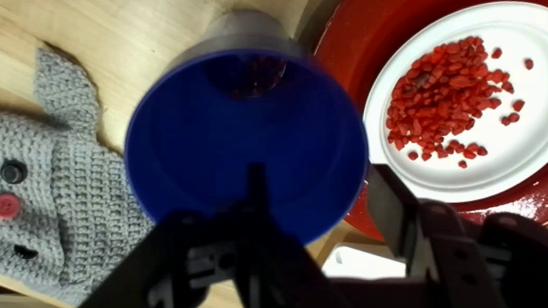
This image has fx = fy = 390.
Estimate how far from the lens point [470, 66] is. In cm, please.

Maybe 27 centimeters.

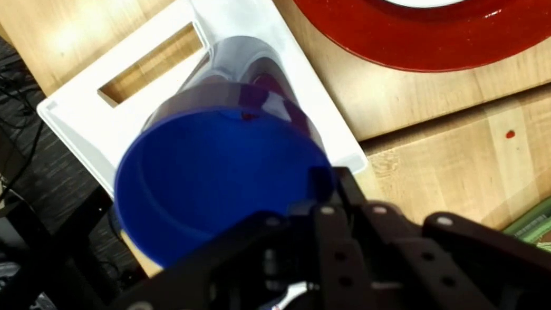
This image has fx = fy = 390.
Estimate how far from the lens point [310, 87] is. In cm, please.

Maybe 34 centimeters.

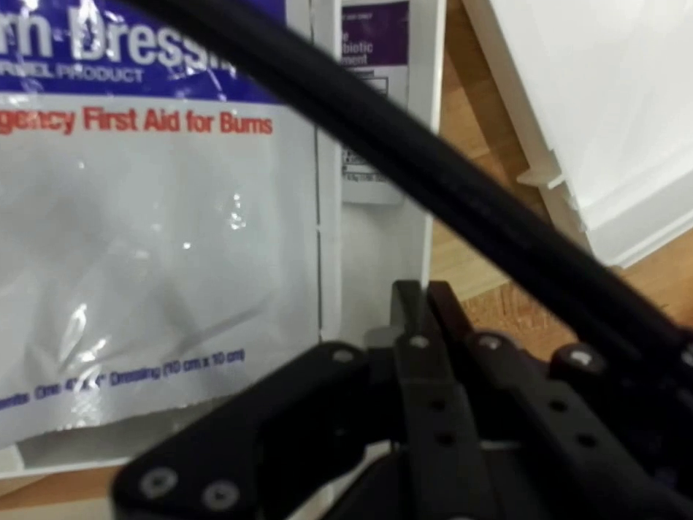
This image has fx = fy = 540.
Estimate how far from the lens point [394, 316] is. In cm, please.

Maybe 16 centimeters.

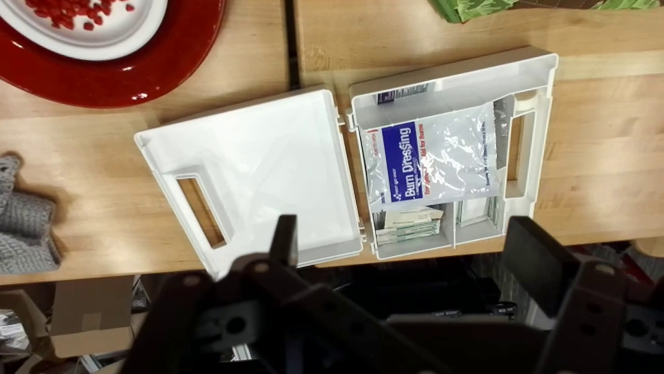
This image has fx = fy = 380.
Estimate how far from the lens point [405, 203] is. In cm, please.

Maybe 44 centimeters.

